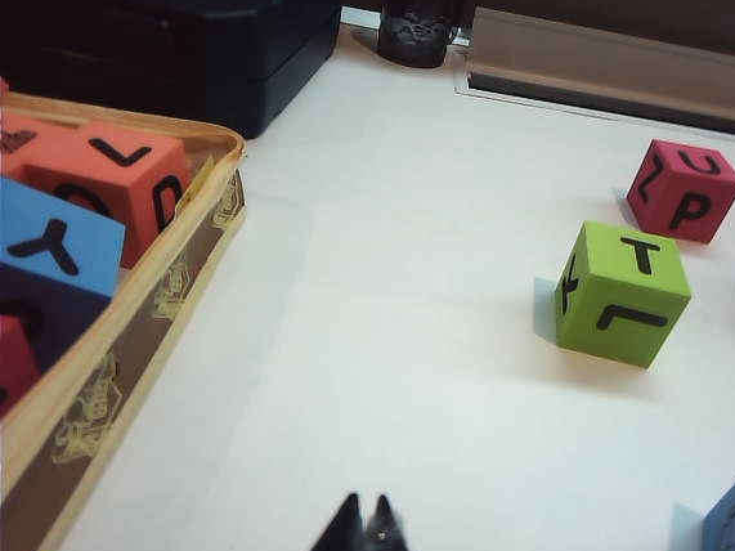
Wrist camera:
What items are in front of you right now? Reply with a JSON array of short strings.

["lettered foam-like blocks", "wooden-rimmed tray", "white tabletop", "black case-like object", "dark cup-like object", "dark gripper tip"]

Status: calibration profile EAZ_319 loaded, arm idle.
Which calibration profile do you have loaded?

The loaded calibration profile is EAZ_319.

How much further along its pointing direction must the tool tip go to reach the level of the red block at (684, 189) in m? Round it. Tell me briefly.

Something like 0.32m.

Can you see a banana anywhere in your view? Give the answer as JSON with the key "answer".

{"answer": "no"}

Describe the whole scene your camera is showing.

I'm looking at a white surface with a few colourful lettered cubes on its right side. On the left is a wooden-rimmed container holding more lettered cubes, with something large and black behind it. The dark tip of what looks like my gripper shows at the bottom edge.

